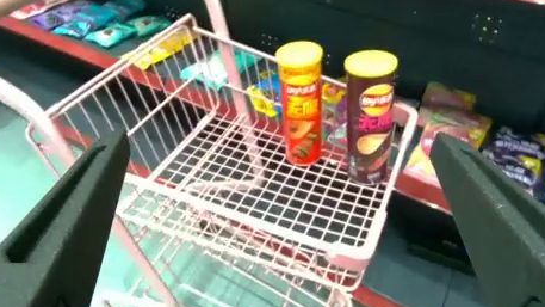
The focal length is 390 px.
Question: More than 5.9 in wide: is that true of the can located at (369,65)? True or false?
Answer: False.

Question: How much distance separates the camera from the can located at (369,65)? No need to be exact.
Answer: 21 in.

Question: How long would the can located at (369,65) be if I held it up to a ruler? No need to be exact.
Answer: 8 in.

